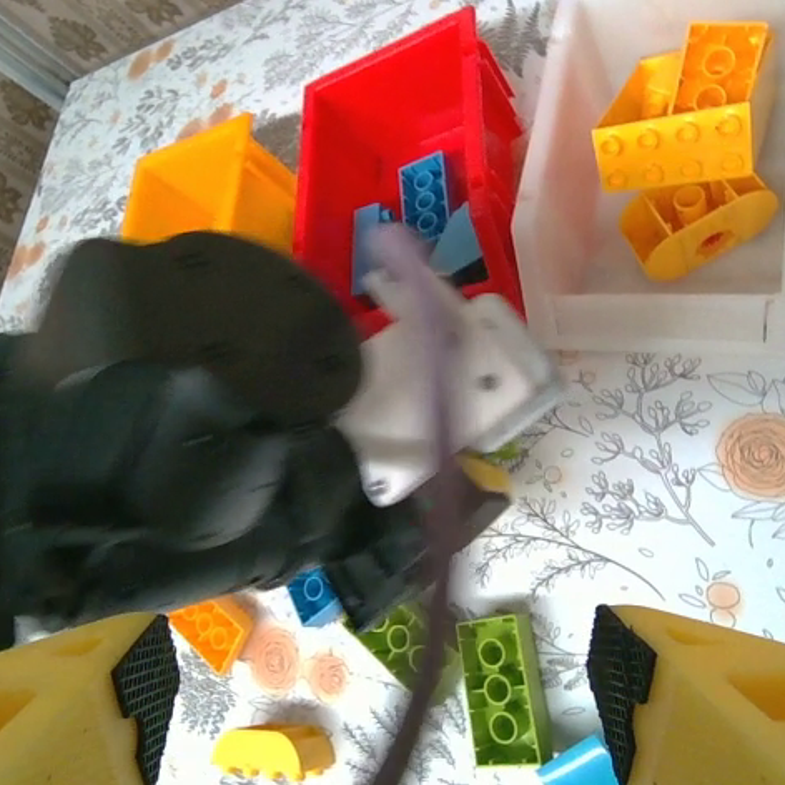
* **Cam-frame TCP up/down to face the red container at 426,93:** up
* **the orange lego at 215,626 left-right relation to gripper:** left
* **jaw alignment to the blue lego at 423,180:** 33mm right, 19mm up
* **gap fingertips the white bin at 571,276:** 286mm
* **the red container at 426,93 L/R of the gripper:** right
